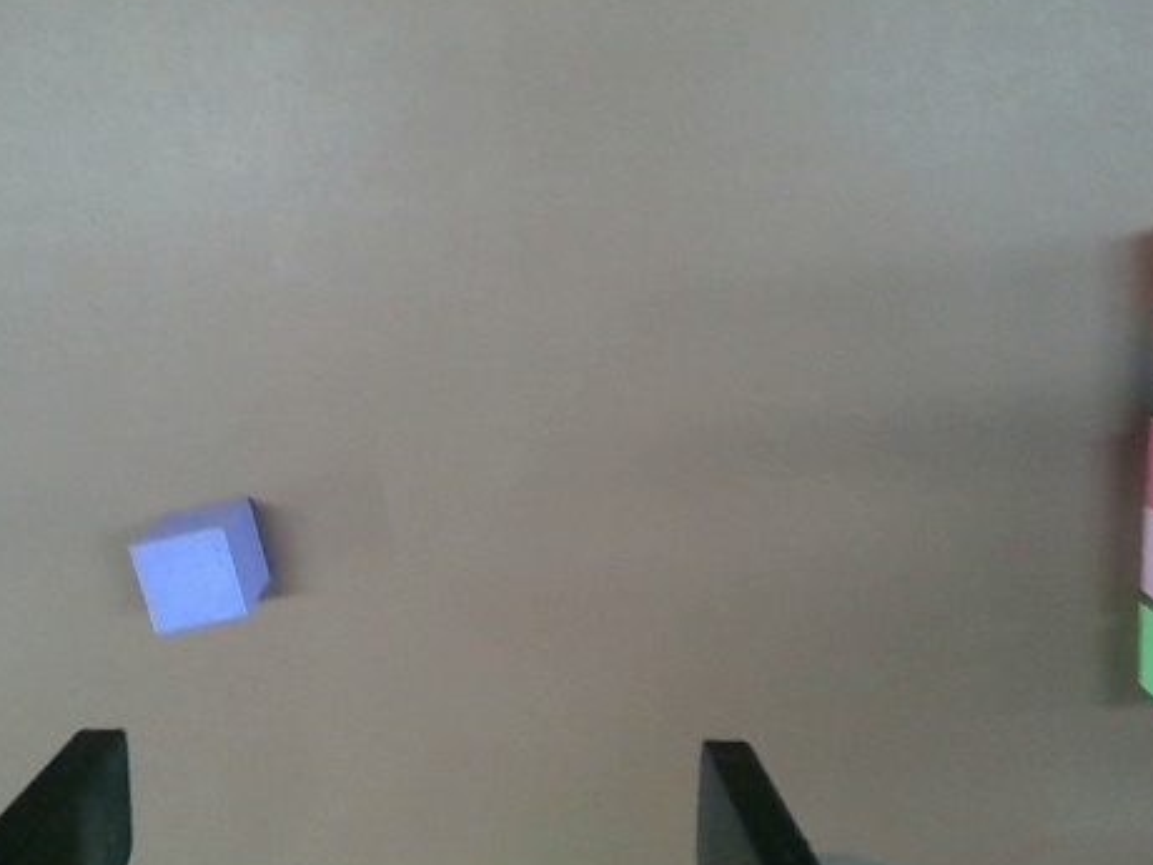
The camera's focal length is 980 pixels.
What's the actual width across the purple block located at (199, 560)?
a: 6 inches
b: 1 inch
c: 3 inches
Answer: c: 3 inches
Camera distance of the purple block located at (199, 560)?
a: 10 inches
b: 23 inches
c: 15 inches
d: 6 inches
Answer: b: 23 inches
